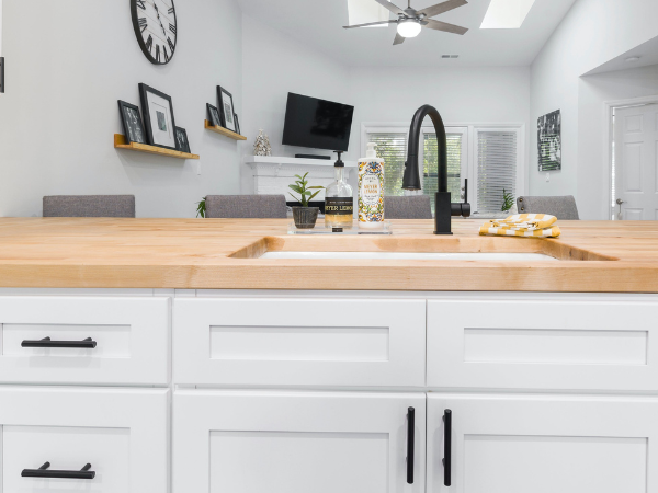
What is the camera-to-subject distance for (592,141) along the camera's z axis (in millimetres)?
5199

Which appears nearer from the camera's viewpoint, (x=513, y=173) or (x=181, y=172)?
(x=181, y=172)

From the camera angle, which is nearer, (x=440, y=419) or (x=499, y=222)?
(x=440, y=419)

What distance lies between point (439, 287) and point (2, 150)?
216 cm

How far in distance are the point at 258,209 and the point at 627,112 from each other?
4166 mm

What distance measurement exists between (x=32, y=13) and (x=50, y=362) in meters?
2.20

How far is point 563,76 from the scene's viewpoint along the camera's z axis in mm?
5789

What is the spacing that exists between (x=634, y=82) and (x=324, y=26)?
327 centimetres

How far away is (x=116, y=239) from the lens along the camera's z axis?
1.10 metres

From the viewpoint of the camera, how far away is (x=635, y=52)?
4271mm

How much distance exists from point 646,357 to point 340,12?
5457mm

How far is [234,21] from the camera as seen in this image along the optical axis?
18.6ft

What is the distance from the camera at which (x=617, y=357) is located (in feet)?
2.30

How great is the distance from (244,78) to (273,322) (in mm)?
5780

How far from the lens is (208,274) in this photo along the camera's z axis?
2.44ft

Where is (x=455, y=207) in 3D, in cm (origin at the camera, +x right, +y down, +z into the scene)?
(40, -12, 165)

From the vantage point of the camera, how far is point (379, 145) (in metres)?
7.44

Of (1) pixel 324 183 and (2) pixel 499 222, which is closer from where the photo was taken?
(2) pixel 499 222

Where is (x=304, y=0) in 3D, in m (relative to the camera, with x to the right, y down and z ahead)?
(-0.23, -2.43, 5.27)

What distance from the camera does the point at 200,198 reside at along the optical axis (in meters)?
4.81

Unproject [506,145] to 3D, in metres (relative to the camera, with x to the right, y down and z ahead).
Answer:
(2.56, -1.46, 7.48)

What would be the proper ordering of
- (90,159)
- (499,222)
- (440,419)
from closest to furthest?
(440,419), (499,222), (90,159)

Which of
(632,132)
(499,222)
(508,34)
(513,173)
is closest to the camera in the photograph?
(499,222)
